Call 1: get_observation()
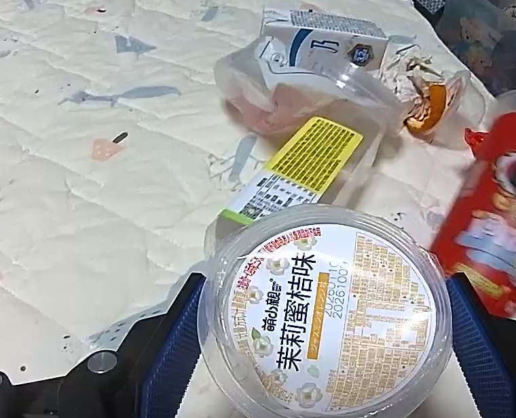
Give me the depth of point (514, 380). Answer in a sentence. From where the picture was taken, point (514, 380) is about 2.5 inches away.
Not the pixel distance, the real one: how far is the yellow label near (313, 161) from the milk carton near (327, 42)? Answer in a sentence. The segment joining the yellow label near (313, 161) and the milk carton near (327, 42) has a length of 5.9 inches.
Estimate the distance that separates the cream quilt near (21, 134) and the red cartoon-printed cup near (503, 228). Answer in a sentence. Going straight from the cream quilt near (21, 134) to the red cartoon-printed cup near (503, 228) covers 13.4 inches.
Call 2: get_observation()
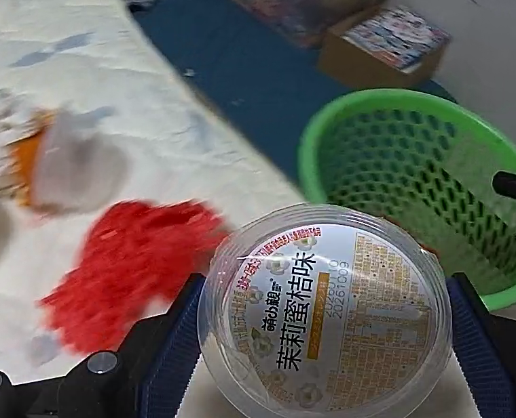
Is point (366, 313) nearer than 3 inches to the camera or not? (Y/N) N.
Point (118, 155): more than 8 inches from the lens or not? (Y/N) Y.
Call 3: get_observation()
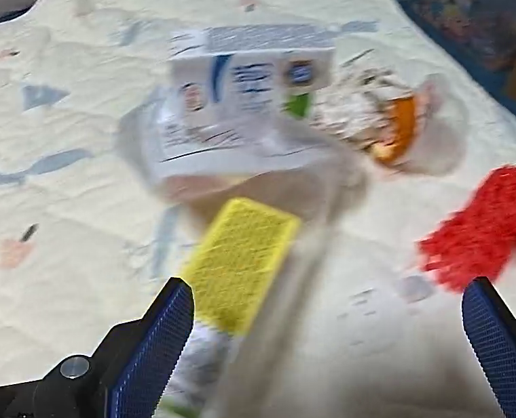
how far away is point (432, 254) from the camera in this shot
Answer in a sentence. The depth of point (432, 254) is 9.0 inches.
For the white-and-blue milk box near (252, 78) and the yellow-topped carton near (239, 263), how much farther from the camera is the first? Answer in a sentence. The camera's distance to the white-and-blue milk box near (252, 78) is greater than its distance to the yellow-topped carton near (239, 263) by 3.6 inches.
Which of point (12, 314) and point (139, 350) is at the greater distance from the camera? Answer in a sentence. Of point (12, 314) and point (139, 350), the one farther from the camera is point (12, 314).
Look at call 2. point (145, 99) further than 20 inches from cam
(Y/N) N.
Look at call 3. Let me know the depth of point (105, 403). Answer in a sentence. By my estimate, point (105, 403) is 2.8 inches from the camera.
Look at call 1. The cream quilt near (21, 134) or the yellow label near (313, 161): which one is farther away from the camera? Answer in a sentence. Of the cream quilt near (21, 134) and the yellow label near (313, 161), the more distant from the viewpoint is the cream quilt.
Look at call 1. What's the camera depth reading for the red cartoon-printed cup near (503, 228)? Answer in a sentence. In camera coordinates, the red cartoon-printed cup near (503, 228) has a depth of 7.2 inches.
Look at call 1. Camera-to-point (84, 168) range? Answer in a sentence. Point (84, 168) has a depth from the camera of 10.9 inches.
